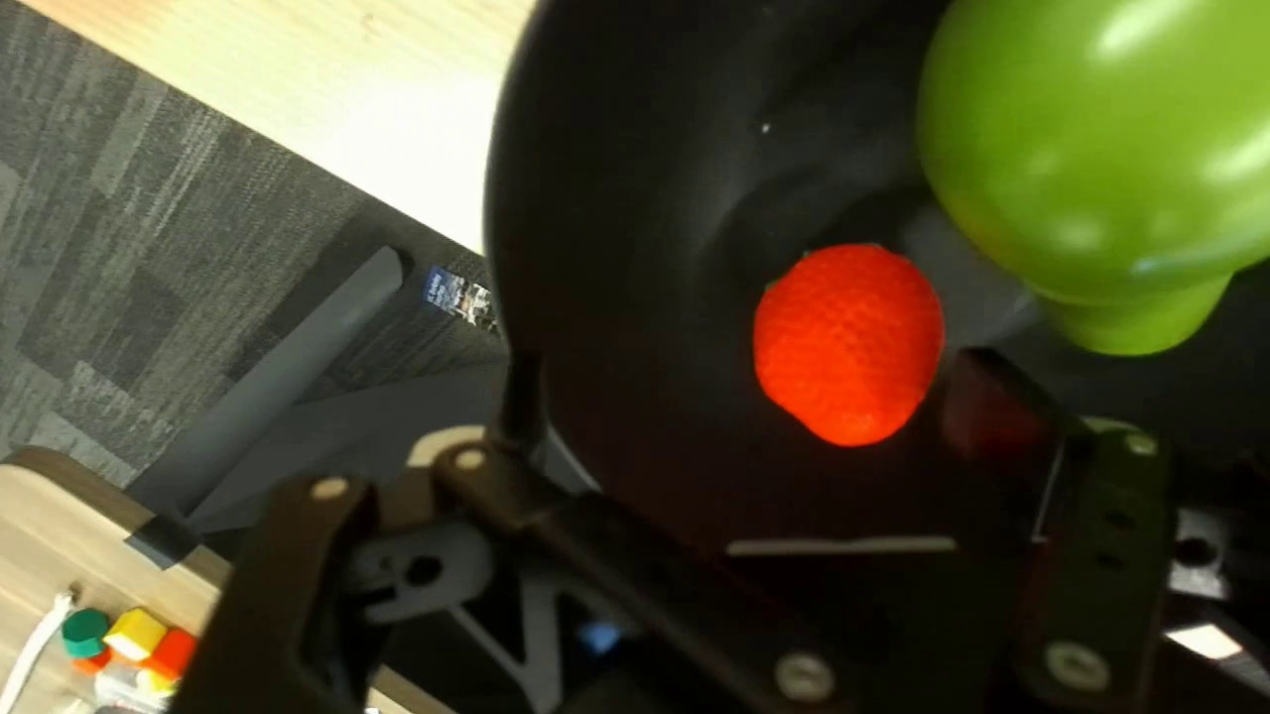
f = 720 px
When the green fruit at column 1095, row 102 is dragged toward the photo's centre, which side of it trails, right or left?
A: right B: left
A
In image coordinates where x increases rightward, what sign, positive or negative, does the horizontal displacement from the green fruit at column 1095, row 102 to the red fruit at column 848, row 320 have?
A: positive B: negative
B
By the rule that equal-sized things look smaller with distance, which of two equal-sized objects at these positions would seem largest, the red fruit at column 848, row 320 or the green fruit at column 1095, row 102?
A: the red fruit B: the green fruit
B
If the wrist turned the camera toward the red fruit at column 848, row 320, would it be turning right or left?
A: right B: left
A
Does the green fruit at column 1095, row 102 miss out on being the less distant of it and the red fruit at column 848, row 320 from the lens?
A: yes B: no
B
